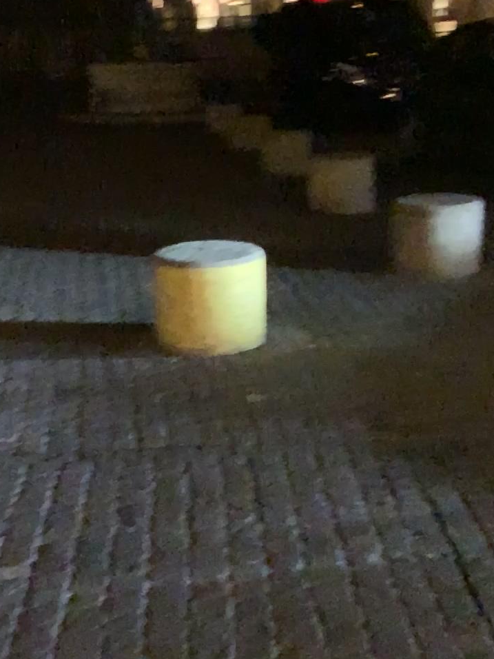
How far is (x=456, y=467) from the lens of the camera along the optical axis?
11.8 ft

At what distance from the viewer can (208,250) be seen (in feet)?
16.3

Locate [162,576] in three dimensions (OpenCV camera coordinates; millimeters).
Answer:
(-223, 648, 2895)

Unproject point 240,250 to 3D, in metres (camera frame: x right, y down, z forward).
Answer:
(-0.03, -0.36, 4.97)

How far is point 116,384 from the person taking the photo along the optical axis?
4.45 meters

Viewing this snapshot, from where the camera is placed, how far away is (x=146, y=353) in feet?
15.8

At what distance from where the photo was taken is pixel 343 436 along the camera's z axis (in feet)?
12.8

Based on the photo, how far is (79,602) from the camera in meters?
2.76

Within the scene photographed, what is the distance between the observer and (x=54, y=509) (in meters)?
3.31

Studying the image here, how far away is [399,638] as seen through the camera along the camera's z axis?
2574 mm

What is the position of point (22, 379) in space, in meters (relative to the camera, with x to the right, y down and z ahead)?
(-0.92, 0.21, 4.52)

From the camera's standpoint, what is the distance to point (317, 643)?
256 centimetres
